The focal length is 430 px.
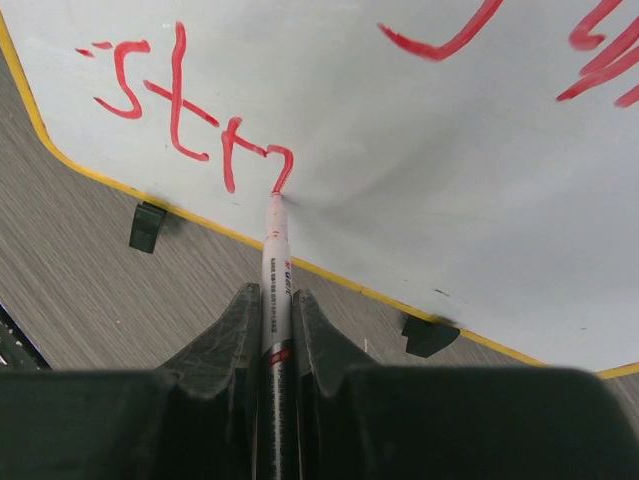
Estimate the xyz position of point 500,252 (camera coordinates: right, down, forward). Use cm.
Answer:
(6.7, 0.5, 16.7)

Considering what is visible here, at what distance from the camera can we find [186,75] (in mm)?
141

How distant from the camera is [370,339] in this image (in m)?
0.26

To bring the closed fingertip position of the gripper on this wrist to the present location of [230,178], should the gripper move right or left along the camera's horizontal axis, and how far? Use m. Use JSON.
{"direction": "left", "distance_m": 0.023}

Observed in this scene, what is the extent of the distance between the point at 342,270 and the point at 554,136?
0.11 metres

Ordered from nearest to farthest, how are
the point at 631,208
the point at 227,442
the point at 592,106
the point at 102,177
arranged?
the point at 227,442
the point at 592,106
the point at 631,208
the point at 102,177

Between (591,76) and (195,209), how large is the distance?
6.33 inches

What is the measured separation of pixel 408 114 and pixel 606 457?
0.362ft

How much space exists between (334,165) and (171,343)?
0.17 meters

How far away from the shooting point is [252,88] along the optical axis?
13.8cm

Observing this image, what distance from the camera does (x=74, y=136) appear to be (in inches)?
7.36

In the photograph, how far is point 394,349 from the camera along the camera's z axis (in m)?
0.26

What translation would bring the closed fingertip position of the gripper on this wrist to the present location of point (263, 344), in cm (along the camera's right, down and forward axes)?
(-0.2, 1.0, -2.4)

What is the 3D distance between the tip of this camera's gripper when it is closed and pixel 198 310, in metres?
0.12

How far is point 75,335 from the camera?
0.26 m

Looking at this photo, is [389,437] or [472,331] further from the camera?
[472,331]

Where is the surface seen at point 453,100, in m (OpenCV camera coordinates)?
(0.036, -0.038, 0.121)

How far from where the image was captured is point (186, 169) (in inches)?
7.19

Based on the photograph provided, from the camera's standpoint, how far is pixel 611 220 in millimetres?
139

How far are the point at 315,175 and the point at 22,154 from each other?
0.19 meters

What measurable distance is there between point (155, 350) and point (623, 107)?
0.822 ft

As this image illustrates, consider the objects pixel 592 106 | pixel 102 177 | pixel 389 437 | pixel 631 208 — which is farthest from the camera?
pixel 102 177

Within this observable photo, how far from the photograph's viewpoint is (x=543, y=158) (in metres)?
0.13

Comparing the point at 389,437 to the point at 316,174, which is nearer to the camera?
the point at 389,437

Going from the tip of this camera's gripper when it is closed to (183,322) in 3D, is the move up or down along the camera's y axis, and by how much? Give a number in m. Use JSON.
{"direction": "down", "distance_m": 0.030}

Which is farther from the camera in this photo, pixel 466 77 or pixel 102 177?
pixel 102 177

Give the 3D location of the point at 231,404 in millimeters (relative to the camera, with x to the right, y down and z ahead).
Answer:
(-13, 25, 64)
